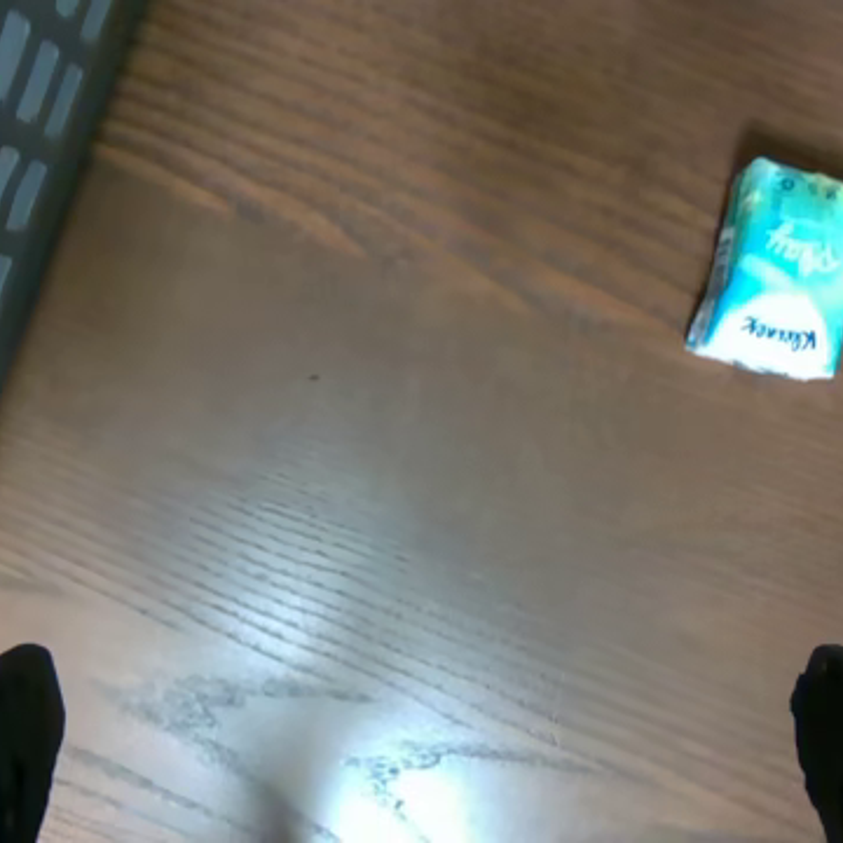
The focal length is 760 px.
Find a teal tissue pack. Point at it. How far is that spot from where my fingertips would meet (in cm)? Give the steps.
Where the fingertips would meet: pixel (414, 692), depth: about 9.5 cm
Teal tissue pack: pixel (797, 225), depth: about 28.2 cm
Forward = object depth - fingertip depth = 28.2 - 9.5 = 18.7 cm
Right of the fingertips: about 14.1 cm
Down from the fingertips: about -10.7 cm
Total distance = sqrt(forward^2 + right^2 + down^2) = sqrt(18.7^2 + 14.1^2 + (-10.7)^2) = 25.7 cm
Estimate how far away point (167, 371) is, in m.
0.328
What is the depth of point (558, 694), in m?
0.334
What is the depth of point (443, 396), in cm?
32.5
